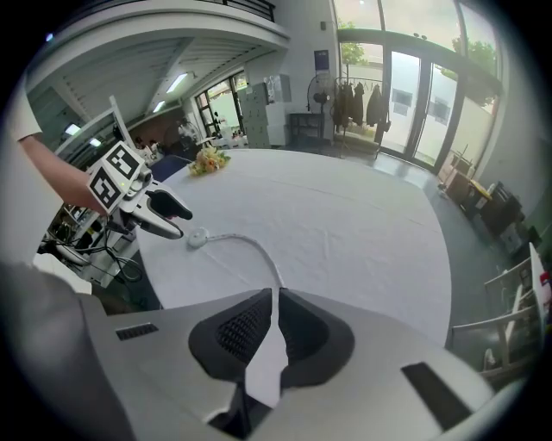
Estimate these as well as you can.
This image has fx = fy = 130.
**Find the distance between pixel [218, 214] and pixel [228, 223]. In inches, please. Reply in plain English.**
Just about 2.2 inches.

**distance from camera to the white tape at [198, 238]? In inches, please. Reply in plain English.**
Around 10.7 inches.

**Quick one: pixel [216, 287] nearer the lens than pixel [366, 137]? (Y/N)**
Y.

**Pixel [240, 181] and the white tape at [198, 238]: distance? In inches, please. Reply in plain English.**
Around 9.8 inches.

**how far away is pixel [228, 223] from the camera in this shot
In inches, please. Reply in plain English.**
That's 12.0 inches.

**Which of these two is further from the camera: pixel [203, 191], pixel [218, 214]? Reply in plain English.**
It's pixel [203, 191].

**Let me know the depth of pixel [240, 181]. In inches, please. Reply in plain English.**
Looks like 17.1 inches.

**Give me the range from the camera to pixel [383, 258]. In inches, please. Reply in plain English.**
Somewhere near 7.8 inches.

